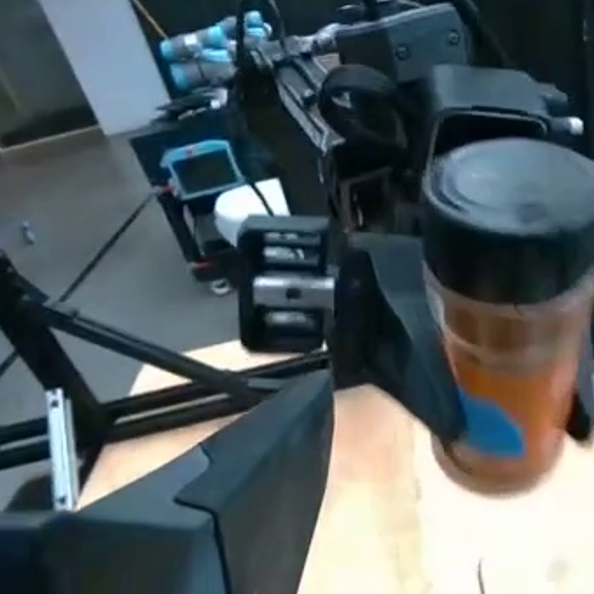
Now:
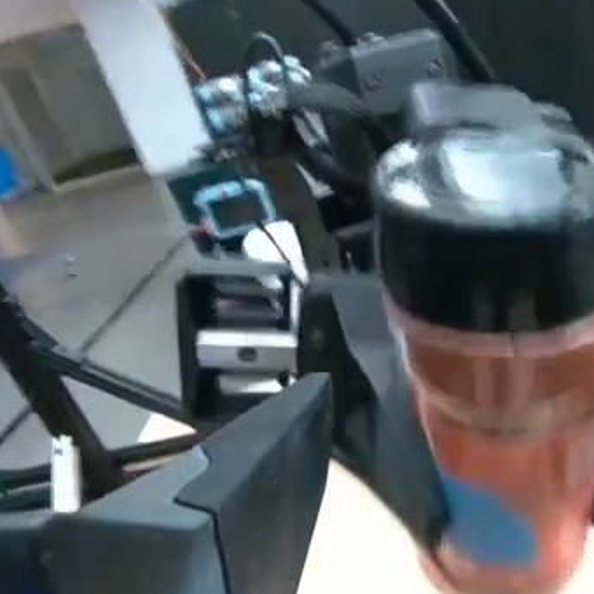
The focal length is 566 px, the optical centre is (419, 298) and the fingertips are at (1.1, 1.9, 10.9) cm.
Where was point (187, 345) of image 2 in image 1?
[246, 285]
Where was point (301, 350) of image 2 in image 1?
[339, 294]
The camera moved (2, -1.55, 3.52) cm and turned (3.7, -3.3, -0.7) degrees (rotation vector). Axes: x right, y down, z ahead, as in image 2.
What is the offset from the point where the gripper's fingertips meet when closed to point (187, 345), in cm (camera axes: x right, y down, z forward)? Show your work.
In image 1: (246, 285)
Lens distortion: small
With the camera's turn undone = (246, 285) rotated by (-3.7, 3.3, 0.7) degrees = (281, 320)
Parallax in x = 281 - 187 = 94 px
Pixels from centre = 281 - 419 = -138 px
Depth = (focal length · move right - pixels from centre · move ahead) / parallax = (566 · 2 - (-138) · 3.52) / 94 = (1132 - (-485.76)) / 94 = 1617.76 / 94 = 17.2 cm
Right of the camera = (x - centre x) · depth / focal length = (187 - 419) · 17.2 / 566 = -7.1 cm
Down from the camera = (y - centre y) · depth / focal length = (345 - 298) · 17.2 / 566 = 1.4 cm
Offset = (right, down, depth) - fingertips = (-7.1, 1.4, 17.2) - (1.1, 1.9, 10.9) = (-8.2, -0.5, 6.3) cm
Would the fingertips close on that exact spot? no
